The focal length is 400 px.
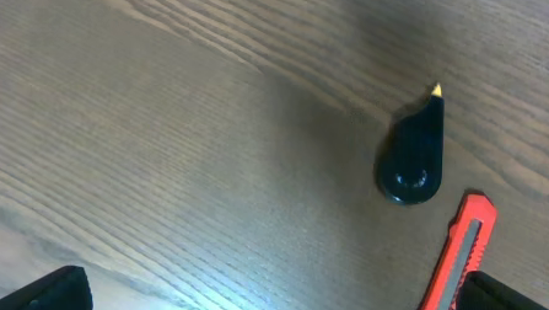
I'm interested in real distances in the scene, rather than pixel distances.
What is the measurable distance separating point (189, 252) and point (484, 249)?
21.7 centimetres

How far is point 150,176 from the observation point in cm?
31.2

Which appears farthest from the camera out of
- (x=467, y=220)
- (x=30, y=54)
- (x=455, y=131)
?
(x=30, y=54)

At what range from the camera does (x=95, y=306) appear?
0.29 meters

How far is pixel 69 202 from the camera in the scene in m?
0.31

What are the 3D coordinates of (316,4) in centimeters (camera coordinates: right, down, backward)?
(3.5, -12.8, -33.7)

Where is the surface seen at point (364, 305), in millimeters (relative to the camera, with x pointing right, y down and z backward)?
(65, 109, -291)

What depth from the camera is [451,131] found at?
313 millimetres

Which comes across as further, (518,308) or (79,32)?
(79,32)

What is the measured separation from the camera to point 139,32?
1.103ft

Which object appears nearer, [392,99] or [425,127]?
[425,127]

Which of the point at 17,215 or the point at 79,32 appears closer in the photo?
the point at 17,215

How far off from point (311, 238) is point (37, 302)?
238 mm

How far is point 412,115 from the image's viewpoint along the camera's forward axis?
0.988 ft

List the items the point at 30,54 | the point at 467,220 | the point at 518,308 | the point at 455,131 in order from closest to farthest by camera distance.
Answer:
the point at 518,308 → the point at 467,220 → the point at 455,131 → the point at 30,54

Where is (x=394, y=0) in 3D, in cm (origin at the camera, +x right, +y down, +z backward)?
(10.2, -13.0, -33.6)

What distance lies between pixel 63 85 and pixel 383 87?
264mm

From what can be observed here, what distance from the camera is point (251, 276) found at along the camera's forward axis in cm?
29.6

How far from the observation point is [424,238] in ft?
0.98

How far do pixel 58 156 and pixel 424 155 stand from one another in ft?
0.93

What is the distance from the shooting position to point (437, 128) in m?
0.30

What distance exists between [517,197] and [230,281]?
225 millimetres

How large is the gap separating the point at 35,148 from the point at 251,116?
6.99 inches
